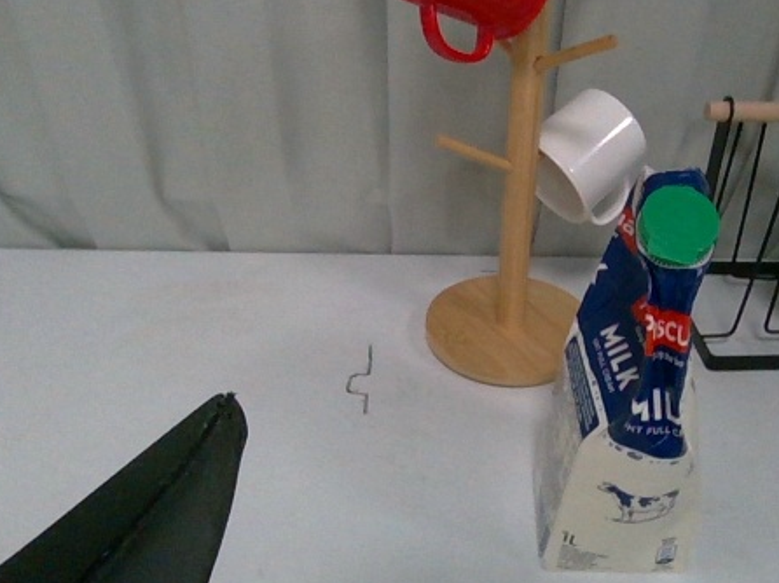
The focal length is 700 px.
<question>If this photo were flipped vertically, would the cup appear on the right or left side of the gripper? Format: JSON</question>
<answer>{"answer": "right"}</answer>
<question>Would pushing the cup toward the gripper mean moving it leftward in the camera's view? Format: JSON</question>
<answer>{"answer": "yes"}</answer>
<question>When painting this scene from back to front, would the cup be painted after the green cap near column 678, row 226? Format: JSON</question>
<answer>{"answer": "no"}</answer>
